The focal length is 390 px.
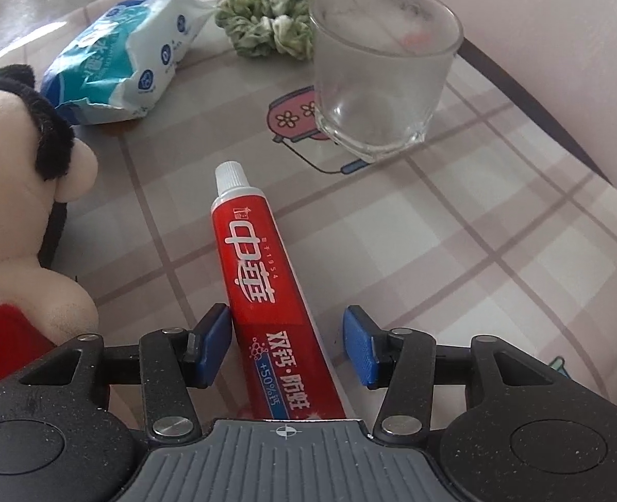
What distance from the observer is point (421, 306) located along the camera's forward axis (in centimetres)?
16.9

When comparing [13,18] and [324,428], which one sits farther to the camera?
[13,18]

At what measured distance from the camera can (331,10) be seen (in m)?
0.167

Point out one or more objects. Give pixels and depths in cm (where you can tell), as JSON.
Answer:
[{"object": "glass", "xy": [382, 69]}, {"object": "red toothpaste tube", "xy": [258, 275], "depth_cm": 14.0}, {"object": "checked tabletop", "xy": [466, 255], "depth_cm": 18.0}]

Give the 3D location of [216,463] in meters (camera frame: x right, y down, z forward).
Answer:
(-0.014, 0.034, 0.054)

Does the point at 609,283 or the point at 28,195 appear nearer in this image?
the point at 28,195

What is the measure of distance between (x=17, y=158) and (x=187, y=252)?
94 mm

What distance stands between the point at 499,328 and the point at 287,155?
0.471 ft

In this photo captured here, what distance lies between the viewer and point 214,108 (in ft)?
0.753

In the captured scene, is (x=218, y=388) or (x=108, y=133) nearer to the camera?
(x=218, y=388)

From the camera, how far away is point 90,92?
0.607 ft

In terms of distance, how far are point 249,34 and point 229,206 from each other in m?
0.148

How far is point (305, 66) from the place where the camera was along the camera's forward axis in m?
0.249

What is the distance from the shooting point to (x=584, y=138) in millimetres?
342

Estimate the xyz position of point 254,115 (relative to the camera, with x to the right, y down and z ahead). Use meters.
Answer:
(-0.033, -0.083, 0.227)

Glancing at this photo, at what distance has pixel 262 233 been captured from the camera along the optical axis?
15.1cm

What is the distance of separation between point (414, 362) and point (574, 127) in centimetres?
41.3

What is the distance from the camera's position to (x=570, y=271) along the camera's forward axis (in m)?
0.166
